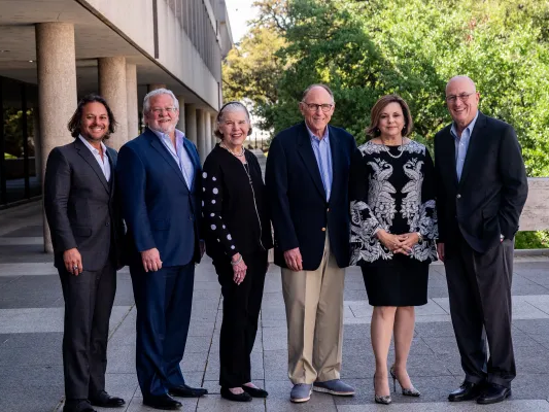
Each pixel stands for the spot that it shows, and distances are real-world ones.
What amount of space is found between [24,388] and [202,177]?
192 centimetres

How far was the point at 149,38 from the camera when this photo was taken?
19.1 metres

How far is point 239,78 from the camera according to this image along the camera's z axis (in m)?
68.6

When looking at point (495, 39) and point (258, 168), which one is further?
point (495, 39)

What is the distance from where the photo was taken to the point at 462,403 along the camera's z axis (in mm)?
5642

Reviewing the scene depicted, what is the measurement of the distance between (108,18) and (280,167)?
28.0 feet

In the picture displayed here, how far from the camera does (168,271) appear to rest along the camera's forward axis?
5690 millimetres

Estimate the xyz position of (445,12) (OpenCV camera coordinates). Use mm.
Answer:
(6319, -7137, 32915)

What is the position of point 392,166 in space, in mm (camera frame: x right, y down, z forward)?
(740, -248, 5568)

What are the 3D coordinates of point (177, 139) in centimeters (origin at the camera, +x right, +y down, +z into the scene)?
(-63, -43, 578)

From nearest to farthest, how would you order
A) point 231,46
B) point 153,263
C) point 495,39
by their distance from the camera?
point 153,263 < point 495,39 < point 231,46

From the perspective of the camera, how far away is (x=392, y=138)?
5638 mm

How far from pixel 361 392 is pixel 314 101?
1.93 meters

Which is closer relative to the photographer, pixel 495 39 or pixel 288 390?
pixel 288 390

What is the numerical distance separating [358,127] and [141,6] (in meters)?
10.3

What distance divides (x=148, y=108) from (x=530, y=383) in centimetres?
312

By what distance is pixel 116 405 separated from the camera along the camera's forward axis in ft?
18.4

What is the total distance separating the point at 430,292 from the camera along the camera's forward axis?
9587 millimetres

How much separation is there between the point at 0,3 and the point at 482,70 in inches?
681

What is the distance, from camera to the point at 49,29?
532 inches

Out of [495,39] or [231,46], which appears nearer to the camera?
[495,39]

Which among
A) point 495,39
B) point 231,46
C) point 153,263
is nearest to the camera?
point 153,263

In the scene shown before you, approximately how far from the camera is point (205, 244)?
5.93 metres
